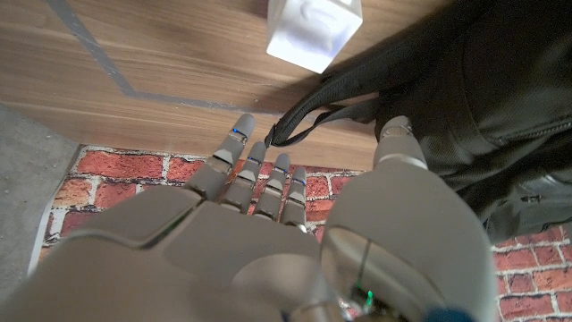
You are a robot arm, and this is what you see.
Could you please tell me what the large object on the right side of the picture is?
It is a black bag, which looks like a backpack.
whats closer to the camera the spot at pixel [53, 187] or the spot at pixel [178, 36]
Of the spot at pixel [53, 187] and the spot at pixel [178, 36], nearest the camera position is the spot at pixel [178, 36].
Find the depth of the black strap located at [300, 108]. I need it in centimeters.
The depth of the black strap located at [300, 108] is 26.0 centimeters.
Depth to the spot at pixel [80, 80], please. I need it in centimeters.
Along the camera's viewing axis, the spot at pixel [80, 80] is 26.7 centimeters out.
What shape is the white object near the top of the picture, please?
Boxy, with flat sides
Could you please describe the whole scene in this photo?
A grey robotic hand with its fingers extended reaches over a wood-grain surface marked with a strip of grey tape. A black bag with a strap lies on the right, and a small white object sits near the top. A red brick pattern with pale mortar lines appears beneath and around the hand.
